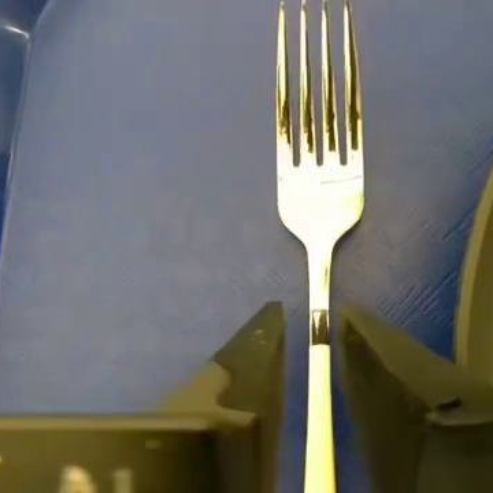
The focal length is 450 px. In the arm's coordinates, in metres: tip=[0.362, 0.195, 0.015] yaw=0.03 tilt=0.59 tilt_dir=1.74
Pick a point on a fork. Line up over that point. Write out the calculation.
Fork: pixel (321, 199)
Where the gripper would land: (310, 330)
Error right in the picture ≈ 0.003 m
Error up in the picture ≈ 0.037 m
Picture right, in the arm's axes = (cos(yaw), sin(yaw)) = (cos(0.03), sin(0.03)) = (1.000, 0.030)
Picture up, in the arm's axes = (-sin(yaw), cos(yaw)) = (-0.030, 1.000)
Move = error right × picture right + error up × picture up = 0.003 × (1.000, 0.030) + 0.037 × (-0.030, 1.000) = (0.002, 0.037) m
Target = tip + move = (0.362, 0.195) + (0.002, 0.037) = (0.364, 0.232) m
Length of the move = √(0.002² + 0.037²) = 0.037 m
Lined up before moving (within 0.02 m)? 0.037 ≥ 0.02, so no
